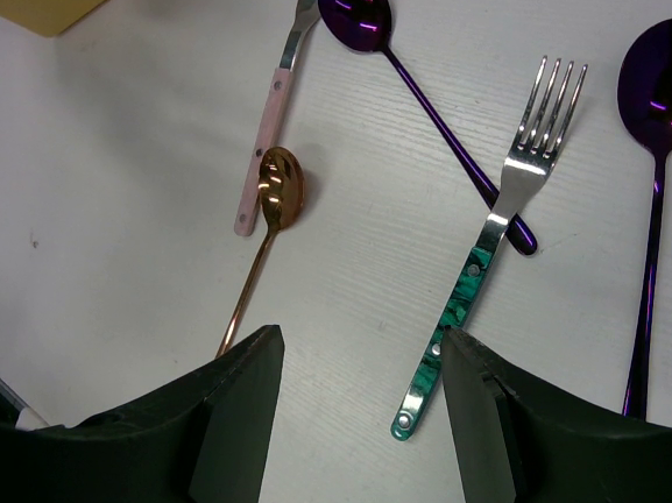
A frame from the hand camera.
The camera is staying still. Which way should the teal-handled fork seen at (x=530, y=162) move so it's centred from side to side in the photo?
left

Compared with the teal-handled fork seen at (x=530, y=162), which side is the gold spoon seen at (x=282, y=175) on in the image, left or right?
left

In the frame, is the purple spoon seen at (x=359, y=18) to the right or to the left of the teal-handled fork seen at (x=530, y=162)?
left

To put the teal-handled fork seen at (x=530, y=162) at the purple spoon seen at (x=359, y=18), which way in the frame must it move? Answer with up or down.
up

